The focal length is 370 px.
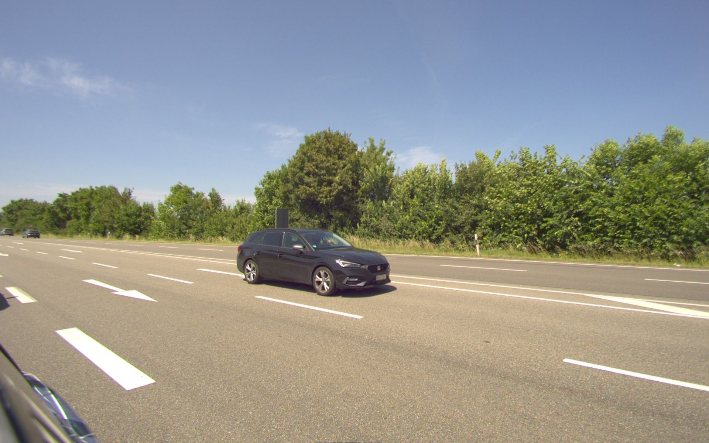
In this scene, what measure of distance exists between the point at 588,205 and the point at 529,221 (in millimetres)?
2843

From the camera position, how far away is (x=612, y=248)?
16354 millimetres

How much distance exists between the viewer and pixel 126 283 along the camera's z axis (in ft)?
33.4

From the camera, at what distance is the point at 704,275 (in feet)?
35.2

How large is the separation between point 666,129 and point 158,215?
48126mm

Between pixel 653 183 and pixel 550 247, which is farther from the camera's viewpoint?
pixel 550 247

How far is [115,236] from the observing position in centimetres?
5505

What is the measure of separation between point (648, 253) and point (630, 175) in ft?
11.5

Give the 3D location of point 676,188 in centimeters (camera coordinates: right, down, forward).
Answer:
(1351, -128, 1518)

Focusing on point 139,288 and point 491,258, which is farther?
point 491,258

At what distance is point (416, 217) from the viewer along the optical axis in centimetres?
2375

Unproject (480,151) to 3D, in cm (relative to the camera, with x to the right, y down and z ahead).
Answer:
(886, -448, 2484)

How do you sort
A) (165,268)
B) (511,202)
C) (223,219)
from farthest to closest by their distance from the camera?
(223,219), (511,202), (165,268)

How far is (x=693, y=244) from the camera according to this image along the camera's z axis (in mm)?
14694

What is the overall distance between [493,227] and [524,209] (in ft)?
8.85

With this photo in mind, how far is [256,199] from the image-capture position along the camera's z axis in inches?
1387

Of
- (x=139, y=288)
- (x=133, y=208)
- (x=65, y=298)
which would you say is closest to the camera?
(x=65, y=298)

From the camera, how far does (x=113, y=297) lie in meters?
8.05

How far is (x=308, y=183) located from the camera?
28620 millimetres

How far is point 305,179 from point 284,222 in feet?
12.3

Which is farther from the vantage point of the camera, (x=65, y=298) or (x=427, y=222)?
(x=427, y=222)

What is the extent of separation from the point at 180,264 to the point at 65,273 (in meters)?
3.97

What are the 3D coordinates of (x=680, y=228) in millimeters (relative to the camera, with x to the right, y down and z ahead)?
(13468, 339, 14971)
